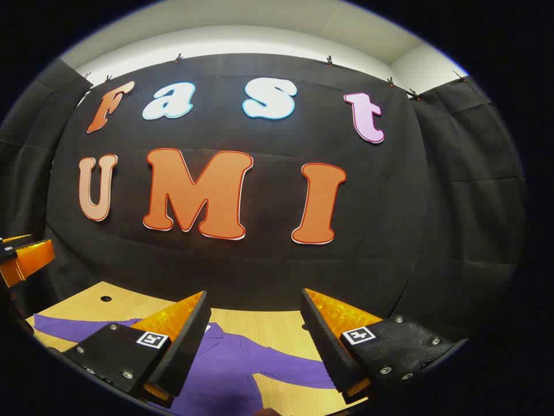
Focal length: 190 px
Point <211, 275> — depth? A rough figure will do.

~0.60 meters

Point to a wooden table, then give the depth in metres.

<277, 329>, 0.56 meters

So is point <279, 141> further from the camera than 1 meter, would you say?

nope

